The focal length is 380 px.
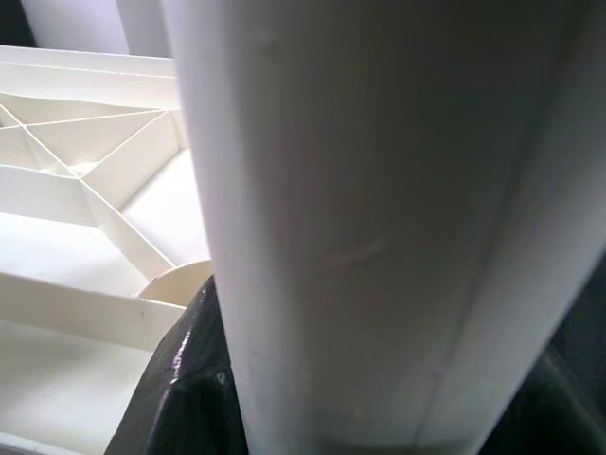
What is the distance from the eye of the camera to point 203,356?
0.06 meters

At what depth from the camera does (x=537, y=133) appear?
4.2 centimetres

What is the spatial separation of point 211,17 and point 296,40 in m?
0.01

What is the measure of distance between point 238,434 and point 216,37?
57 mm

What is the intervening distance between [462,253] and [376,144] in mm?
19

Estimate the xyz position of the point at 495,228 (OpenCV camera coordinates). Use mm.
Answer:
(24, 1, 47)

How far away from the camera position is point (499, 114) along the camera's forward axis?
0.133 ft

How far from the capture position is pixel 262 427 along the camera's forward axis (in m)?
0.06

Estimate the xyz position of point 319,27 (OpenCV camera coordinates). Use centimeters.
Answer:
(0.2, -1.9, 3.7)

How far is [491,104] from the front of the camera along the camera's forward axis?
0.04 m

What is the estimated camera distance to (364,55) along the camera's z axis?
0.04 m

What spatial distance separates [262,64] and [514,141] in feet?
0.09

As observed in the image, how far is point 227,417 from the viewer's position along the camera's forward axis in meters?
0.06

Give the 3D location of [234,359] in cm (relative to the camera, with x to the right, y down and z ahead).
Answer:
(-1.1, 2.1, 6.0)

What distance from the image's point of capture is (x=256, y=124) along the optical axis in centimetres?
4.4

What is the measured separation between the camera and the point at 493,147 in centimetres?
4.2

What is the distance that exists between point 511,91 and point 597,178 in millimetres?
19
